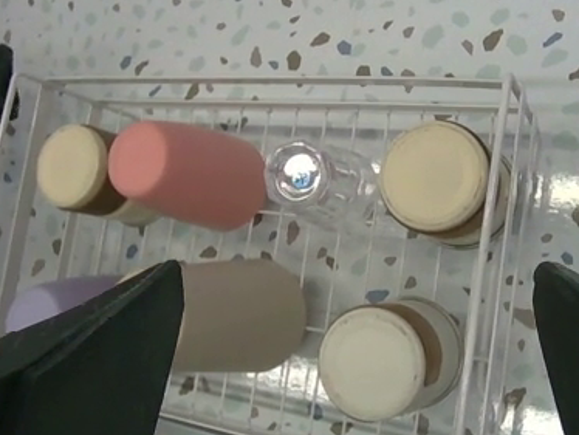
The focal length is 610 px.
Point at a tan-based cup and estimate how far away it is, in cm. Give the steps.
Position in the image: (245, 304)
Edges: (239, 260), (239, 370)
Size in pixels = 370 - 260 = 110 px
True size ≈ 7.5 cm
Depth = focal length * true size / size in pixels = 610 * 7.5 / 110 = 41.6 cm
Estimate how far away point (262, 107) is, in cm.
55.3
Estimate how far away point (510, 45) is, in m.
0.477
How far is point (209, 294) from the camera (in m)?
0.375
